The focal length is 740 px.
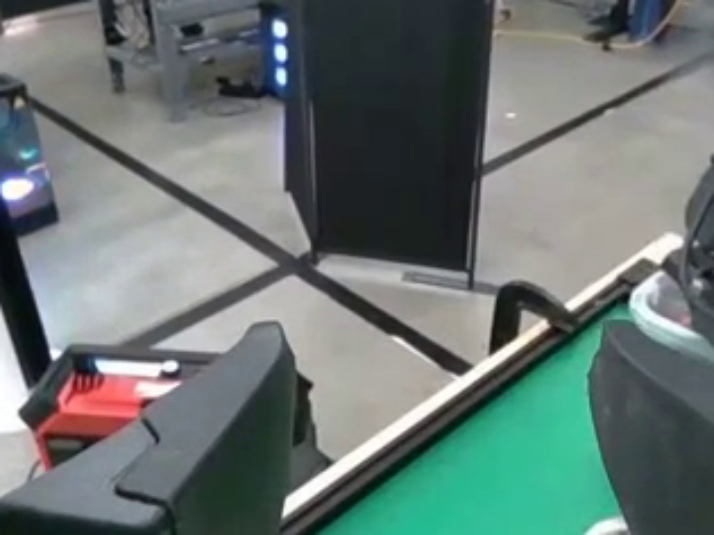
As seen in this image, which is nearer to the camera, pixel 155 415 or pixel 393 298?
pixel 155 415

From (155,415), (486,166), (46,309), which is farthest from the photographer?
(486,166)

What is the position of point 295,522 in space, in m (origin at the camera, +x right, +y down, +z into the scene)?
(-0.049, 0.206, 0.605)

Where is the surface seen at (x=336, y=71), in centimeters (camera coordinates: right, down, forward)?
(-5.7, -55.6, 205.5)

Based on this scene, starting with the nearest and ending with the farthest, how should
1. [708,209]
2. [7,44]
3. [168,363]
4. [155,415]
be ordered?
[155,415] < [708,209] < [168,363] < [7,44]

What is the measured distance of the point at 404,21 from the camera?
1918mm

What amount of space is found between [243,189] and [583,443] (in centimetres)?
235.2

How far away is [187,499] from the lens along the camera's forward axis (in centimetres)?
6.3

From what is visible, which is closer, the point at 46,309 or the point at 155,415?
the point at 155,415

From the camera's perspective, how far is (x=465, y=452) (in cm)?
67.7

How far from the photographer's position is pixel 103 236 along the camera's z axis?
8.568 ft

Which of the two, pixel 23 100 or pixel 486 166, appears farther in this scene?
pixel 486 166

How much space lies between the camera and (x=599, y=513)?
0.62m

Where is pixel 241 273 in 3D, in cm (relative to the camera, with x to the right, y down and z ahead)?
(-37.6, 1.6, 241.5)

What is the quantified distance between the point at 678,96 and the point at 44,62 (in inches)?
140.84

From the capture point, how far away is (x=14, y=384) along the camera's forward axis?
74.92 inches

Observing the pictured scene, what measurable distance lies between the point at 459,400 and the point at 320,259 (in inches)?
69.59

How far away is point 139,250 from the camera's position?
2534 millimetres

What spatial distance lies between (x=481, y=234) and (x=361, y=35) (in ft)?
2.98

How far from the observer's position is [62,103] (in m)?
3.72

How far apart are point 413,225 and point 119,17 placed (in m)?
2.33

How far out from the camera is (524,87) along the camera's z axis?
150.07 inches

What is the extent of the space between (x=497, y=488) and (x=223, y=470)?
0.61 meters
